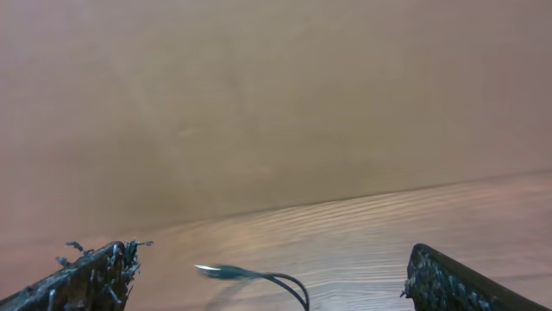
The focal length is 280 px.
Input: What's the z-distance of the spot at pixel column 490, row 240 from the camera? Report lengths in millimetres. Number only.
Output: 431
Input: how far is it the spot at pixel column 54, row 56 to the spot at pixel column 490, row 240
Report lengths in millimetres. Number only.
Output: 661
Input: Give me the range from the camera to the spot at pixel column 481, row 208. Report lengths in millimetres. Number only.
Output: 469
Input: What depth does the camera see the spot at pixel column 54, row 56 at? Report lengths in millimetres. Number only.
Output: 337
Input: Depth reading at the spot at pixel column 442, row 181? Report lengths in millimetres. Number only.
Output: 520
